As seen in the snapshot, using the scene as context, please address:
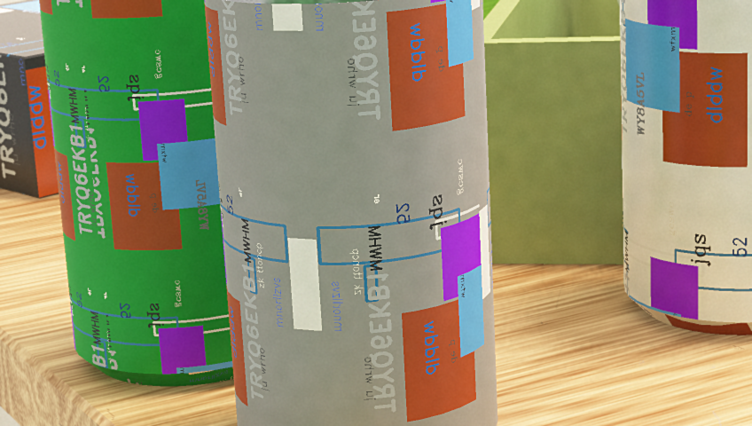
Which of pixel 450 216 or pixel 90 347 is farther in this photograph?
pixel 90 347

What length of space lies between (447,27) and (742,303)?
0.152 metres

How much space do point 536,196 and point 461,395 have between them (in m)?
0.171

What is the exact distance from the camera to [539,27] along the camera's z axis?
72.2cm

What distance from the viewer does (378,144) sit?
390 mm

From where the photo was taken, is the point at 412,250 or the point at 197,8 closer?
the point at 412,250

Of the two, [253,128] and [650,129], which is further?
[650,129]

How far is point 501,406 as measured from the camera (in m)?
0.461

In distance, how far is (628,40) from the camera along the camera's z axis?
503mm

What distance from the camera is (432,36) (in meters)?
0.390

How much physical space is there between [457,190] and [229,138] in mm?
55

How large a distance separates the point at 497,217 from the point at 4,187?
24.0 cm

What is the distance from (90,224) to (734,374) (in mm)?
182

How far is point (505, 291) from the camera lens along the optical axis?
556 mm

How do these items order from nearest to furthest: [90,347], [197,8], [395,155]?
[395,155] → [197,8] → [90,347]

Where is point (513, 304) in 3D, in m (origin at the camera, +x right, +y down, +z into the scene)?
(0.043, 0.029, 0.543)

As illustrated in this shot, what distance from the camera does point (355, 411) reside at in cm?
40.6

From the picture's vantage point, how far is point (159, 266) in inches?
18.61

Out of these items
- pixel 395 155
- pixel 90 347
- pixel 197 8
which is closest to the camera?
pixel 395 155

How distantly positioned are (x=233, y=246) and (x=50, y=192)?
0.309 m

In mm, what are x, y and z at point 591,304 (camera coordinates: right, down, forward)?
(67, 29, 539)

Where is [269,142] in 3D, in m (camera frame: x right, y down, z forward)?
(-0.024, -0.016, 0.394)

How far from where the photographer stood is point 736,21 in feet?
1.559
